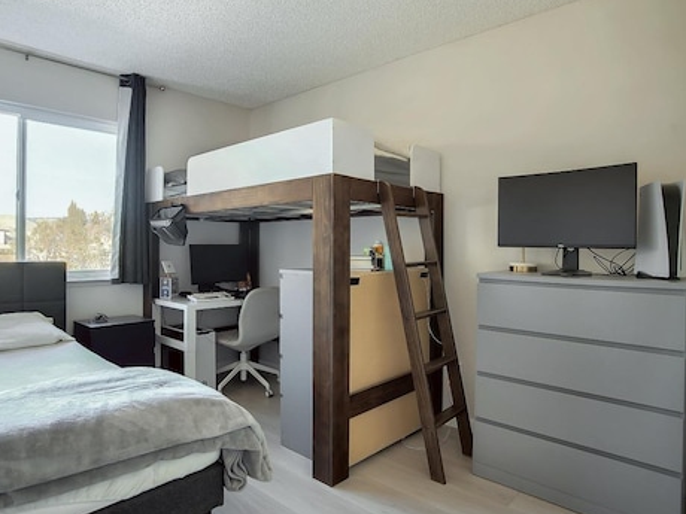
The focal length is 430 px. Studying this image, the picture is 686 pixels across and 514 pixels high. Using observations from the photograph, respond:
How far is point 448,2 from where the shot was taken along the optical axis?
101 inches

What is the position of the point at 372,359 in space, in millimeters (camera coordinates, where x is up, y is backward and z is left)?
(-612, -2609, -158)

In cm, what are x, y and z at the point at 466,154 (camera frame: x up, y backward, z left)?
(73, -307, -84)

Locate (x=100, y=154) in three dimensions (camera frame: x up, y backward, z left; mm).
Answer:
(896, -3453, 2111)

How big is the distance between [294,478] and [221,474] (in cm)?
82

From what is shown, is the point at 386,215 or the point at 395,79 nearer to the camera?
the point at 386,215

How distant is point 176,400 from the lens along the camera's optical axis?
1542mm

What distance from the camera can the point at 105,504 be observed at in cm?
131

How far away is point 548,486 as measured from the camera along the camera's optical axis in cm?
224

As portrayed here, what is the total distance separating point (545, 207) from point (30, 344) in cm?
320

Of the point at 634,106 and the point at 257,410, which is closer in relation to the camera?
the point at 634,106

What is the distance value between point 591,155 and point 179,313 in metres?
3.39

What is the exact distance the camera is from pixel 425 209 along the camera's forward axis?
280 centimetres

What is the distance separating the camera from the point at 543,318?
2.25m

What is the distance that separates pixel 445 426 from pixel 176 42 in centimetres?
335

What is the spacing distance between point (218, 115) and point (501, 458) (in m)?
3.79

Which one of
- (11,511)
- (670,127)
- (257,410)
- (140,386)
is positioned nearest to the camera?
(11,511)

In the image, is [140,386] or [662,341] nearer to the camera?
[140,386]

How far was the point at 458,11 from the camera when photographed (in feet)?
8.75

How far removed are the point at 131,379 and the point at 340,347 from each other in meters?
1.05

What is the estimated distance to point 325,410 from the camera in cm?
231

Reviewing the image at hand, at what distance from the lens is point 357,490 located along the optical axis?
2261mm

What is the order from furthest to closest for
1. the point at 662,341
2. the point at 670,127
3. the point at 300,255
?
the point at 300,255 → the point at 670,127 → the point at 662,341
